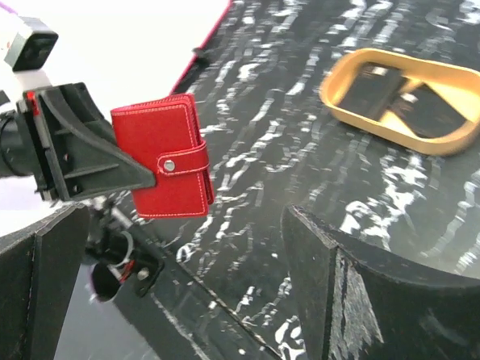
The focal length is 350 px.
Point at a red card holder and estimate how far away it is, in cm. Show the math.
Pixel: (159, 138)
Edges: (150, 101), (180, 217)
Size in the image = √((180 − 150)² + (217 − 101)²) = 120 px
Actual size ≈ 10.6 cm
Depth = focal length × actual size ÷ size in the image = 350 × 10.6 ÷ 120 = 30.9 cm
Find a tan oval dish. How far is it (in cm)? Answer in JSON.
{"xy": [461, 85], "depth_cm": 42.0}
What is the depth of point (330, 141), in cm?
50.4
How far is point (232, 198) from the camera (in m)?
0.56
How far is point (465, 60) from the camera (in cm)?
44.5
